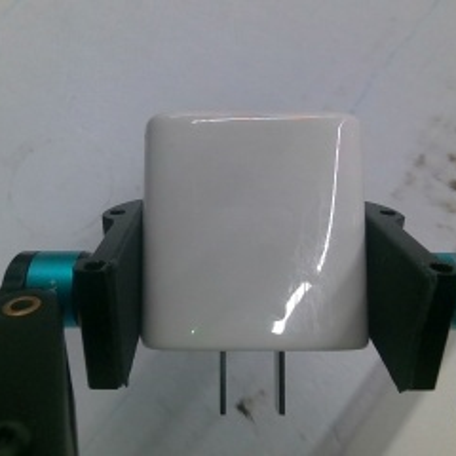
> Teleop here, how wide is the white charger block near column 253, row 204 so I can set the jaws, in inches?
2.0 in.
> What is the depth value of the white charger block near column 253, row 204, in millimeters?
93 mm.
